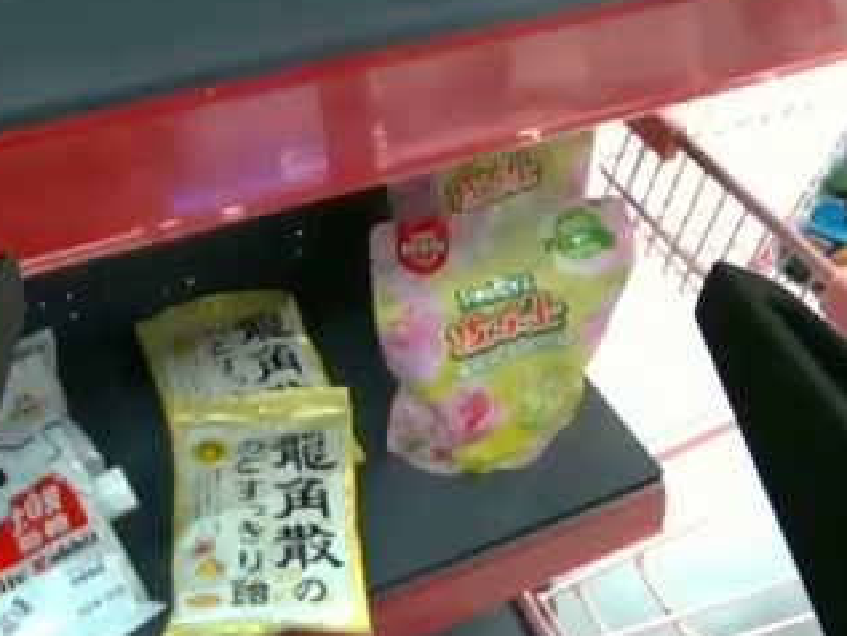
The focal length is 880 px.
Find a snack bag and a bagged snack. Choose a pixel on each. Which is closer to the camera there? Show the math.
Snack bag: pixel (268, 578), depth ~ 56.4 cm
Bagged snack: pixel (228, 343), depth ~ 70.8 cm
Depths: 56.4 < 70.8
Answer: snack bag
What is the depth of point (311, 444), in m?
0.64
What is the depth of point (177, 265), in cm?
71.4
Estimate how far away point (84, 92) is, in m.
0.24
